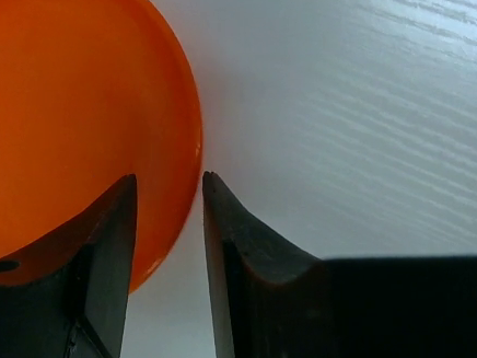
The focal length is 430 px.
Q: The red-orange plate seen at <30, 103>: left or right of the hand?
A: Left
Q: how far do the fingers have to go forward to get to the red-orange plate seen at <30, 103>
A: 0.041 m
